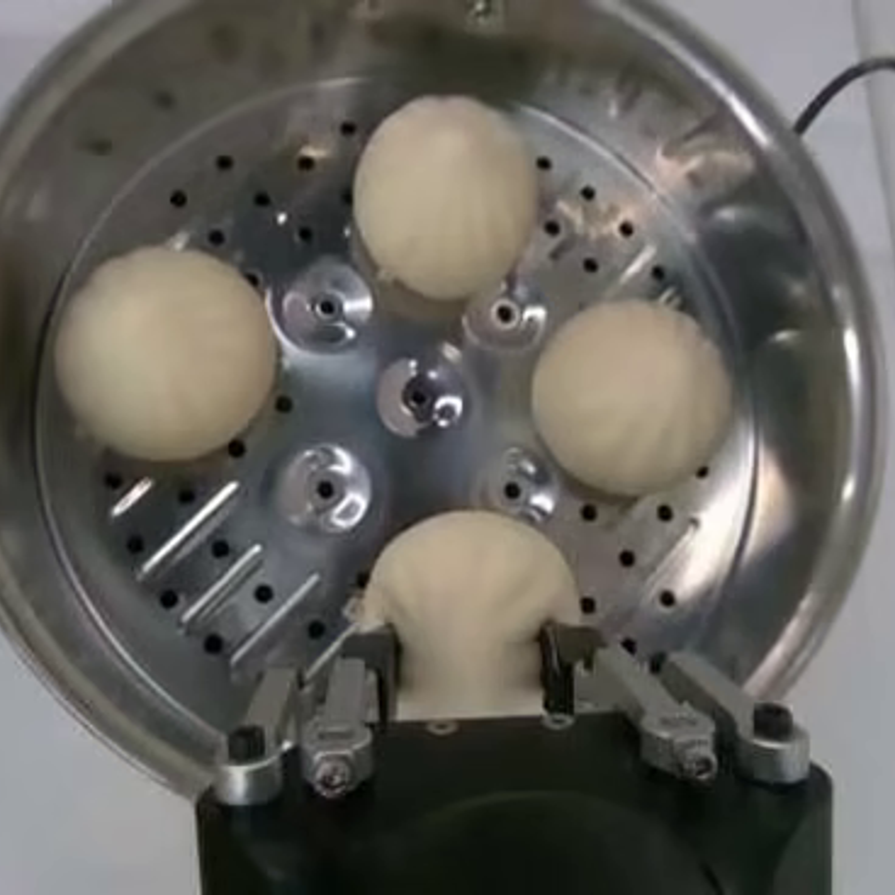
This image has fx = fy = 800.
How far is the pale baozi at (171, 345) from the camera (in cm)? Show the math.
True span ≈ 7.3 cm
Endpoints: (88, 429), (240, 277)
Span in the image = √((240 - 88)² + (429 - 277)²) = 215 px
Depth = focal length × true span / span in the image = 800 × 7.3 / 215 = 27.2 cm
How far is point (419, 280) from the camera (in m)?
0.297
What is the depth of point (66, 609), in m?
0.247
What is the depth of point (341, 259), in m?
0.319
